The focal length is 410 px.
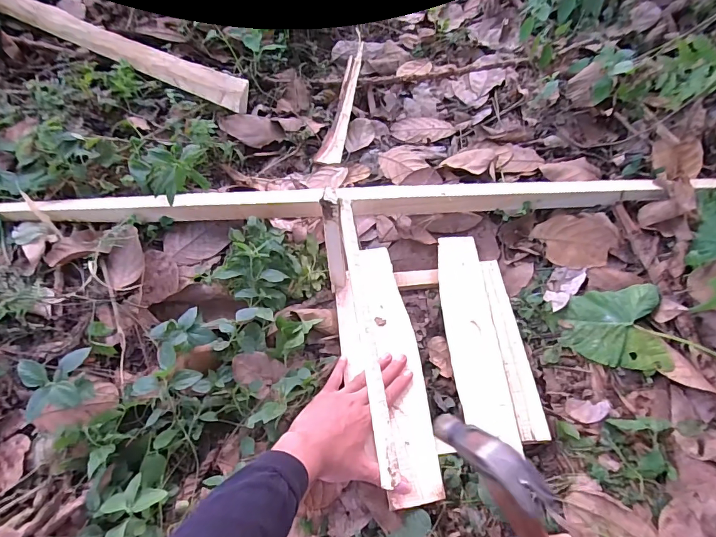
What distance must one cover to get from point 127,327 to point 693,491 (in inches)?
28.88

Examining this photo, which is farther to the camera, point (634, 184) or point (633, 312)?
point (634, 184)

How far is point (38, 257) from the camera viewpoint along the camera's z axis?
56.5 cm

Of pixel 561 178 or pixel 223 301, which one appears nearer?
pixel 223 301

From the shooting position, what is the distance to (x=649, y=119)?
0.739 m

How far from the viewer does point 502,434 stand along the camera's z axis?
1.693 ft

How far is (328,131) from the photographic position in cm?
77.6

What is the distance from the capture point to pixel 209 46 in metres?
0.841

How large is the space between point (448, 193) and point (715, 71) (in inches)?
17.58

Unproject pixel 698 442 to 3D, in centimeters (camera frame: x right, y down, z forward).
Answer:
(42.9, 21.9, 51.7)

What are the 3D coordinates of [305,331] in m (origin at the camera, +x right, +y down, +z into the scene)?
(-0.072, 0.087, 0.566)

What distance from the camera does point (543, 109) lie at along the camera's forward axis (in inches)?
31.37

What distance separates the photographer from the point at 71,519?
463 millimetres

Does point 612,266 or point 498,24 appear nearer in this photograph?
point 612,266

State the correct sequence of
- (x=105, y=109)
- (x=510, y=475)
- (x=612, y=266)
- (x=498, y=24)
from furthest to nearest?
(x=498, y=24) → (x=105, y=109) → (x=612, y=266) → (x=510, y=475)

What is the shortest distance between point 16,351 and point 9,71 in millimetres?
602

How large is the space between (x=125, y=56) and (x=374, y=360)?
30.97 inches

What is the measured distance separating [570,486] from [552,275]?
0.298 m

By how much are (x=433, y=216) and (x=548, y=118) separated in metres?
0.346

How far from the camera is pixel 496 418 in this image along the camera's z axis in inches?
20.64

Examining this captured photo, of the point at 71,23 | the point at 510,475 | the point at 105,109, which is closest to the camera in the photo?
the point at 510,475

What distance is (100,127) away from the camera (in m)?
0.701

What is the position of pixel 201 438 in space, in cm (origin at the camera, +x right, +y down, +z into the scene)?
(-19.5, 21.2, 51.1)
